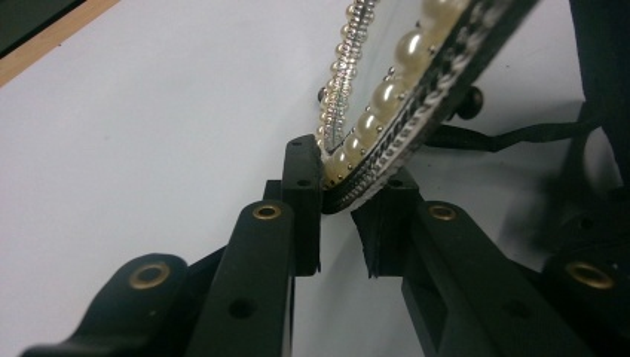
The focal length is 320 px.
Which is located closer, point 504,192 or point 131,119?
point 504,192

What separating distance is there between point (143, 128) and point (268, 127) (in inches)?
3.01

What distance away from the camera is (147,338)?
49mm

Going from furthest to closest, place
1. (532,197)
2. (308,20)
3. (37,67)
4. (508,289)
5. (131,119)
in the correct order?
(37,67) → (308,20) → (131,119) → (532,197) → (508,289)

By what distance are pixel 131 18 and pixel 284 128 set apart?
0.639 ft

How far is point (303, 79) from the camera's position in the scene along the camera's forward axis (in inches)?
7.28

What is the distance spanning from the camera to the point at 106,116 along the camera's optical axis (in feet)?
0.649

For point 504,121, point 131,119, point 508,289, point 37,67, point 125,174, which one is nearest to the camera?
point 508,289

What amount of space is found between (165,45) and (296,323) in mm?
213

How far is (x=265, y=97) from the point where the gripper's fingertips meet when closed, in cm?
9.1

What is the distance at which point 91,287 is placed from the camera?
13.7cm

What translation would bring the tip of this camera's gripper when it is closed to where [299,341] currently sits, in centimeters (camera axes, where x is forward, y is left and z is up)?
(0.4, 1.0, -6.1)

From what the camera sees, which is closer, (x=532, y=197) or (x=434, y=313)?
(x=434, y=313)

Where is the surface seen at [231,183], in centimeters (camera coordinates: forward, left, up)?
(15.4, 4.0, -0.2)

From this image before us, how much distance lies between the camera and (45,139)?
0.196 meters

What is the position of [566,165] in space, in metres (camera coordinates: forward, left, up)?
(0.129, -0.102, 0.005)

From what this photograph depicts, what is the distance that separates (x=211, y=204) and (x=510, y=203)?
12.6 centimetres

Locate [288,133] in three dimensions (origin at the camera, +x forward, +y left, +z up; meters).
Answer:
(0.165, 0.013, 0.023)

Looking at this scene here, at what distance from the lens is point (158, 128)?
0.184m

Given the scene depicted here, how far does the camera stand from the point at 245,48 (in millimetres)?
211

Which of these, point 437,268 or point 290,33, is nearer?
point 437,268

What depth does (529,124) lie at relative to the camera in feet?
0.469

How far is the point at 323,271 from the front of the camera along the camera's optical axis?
0.406 ft

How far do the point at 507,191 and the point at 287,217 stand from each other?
9.9cm

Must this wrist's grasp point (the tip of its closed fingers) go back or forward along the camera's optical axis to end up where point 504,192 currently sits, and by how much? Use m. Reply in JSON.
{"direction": "forward", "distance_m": 0.020}

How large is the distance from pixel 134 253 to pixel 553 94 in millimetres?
205

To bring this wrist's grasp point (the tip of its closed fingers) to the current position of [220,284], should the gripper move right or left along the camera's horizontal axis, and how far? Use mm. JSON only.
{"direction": "left", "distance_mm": 21}
